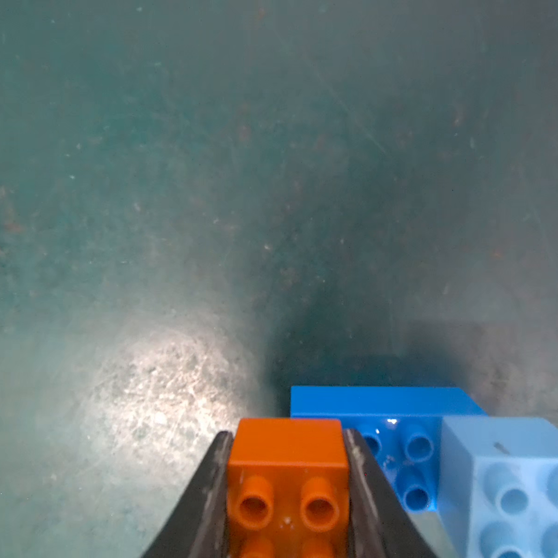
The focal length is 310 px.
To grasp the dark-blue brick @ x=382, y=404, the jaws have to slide right.
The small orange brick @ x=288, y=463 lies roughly 1 inch from the fingertips.
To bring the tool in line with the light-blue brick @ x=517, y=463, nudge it right.
